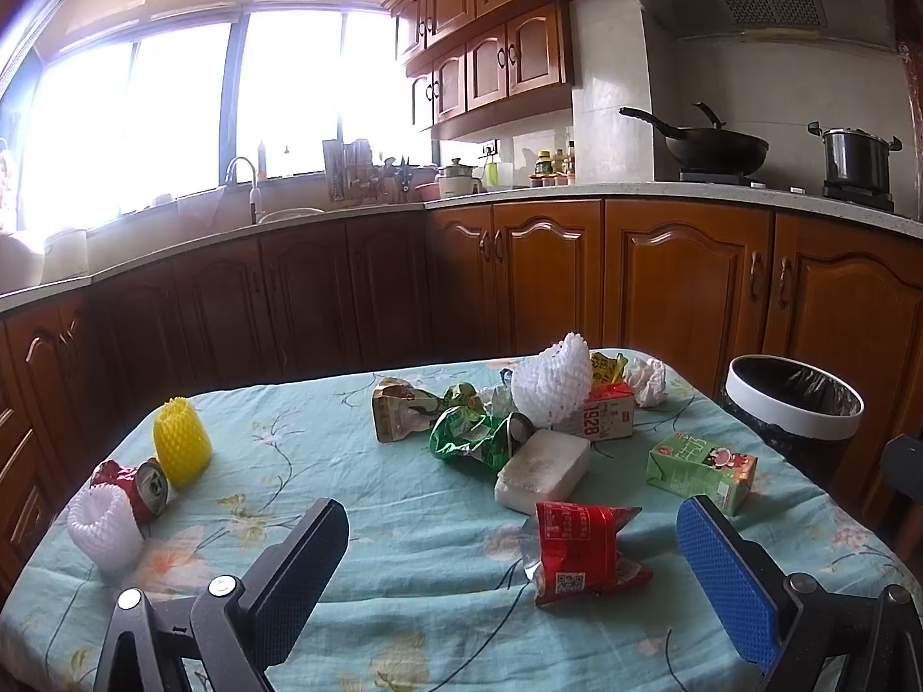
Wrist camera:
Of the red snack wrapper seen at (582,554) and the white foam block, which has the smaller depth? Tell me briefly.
The red snack wrapper is the nearer one.
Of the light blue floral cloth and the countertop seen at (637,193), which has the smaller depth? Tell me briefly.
The light blue floral cloth is the nearer one.
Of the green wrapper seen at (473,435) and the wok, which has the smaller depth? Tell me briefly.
The green wrapper is the nearer one.
